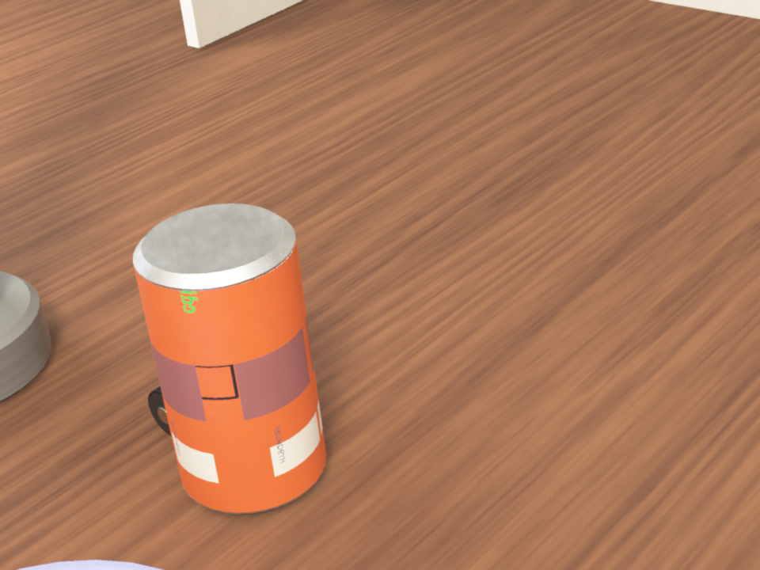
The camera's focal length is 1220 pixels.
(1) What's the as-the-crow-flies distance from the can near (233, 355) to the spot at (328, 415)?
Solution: ~11.4 cm
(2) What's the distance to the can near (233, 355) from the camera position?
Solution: ~48.3 cm
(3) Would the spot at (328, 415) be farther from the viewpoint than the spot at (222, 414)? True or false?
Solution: true
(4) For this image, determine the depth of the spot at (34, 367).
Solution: ~62.9 cm
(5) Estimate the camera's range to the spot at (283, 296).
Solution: ~48.5 cm
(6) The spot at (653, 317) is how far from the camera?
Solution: ~63.4 cm
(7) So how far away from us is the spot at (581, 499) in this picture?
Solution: ~52.1 cm
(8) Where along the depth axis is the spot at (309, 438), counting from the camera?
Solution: ~52.6 cm
